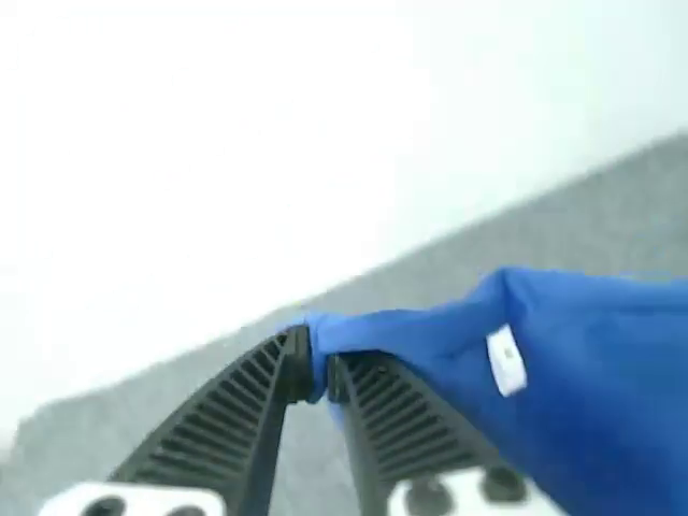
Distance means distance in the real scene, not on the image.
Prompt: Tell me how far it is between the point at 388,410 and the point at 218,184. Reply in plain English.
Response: Measured in 3D, the distance from the point at 388,410 to the point at 218,184 is 18.2 in.

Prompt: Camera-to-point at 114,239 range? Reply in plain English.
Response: The camera depth at the point at 114,239 is 21.1 in.

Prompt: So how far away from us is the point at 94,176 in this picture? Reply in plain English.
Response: Along the camera's viewing axis, the point at 94,176 is 19.3 in out.

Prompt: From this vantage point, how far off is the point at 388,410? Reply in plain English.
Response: The point at 388,410 is at a depth of 3.9 in.

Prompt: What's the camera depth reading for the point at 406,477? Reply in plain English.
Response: Judging by eye, the point at 406,477 is 3.1 in from the camera.

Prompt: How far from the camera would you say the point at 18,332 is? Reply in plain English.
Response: The distance between the camera and the point at 18,332 comes out to 22.9 in.

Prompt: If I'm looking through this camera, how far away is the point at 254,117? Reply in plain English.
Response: The distance between the lens and the point at 254,117 is 19.3 in.

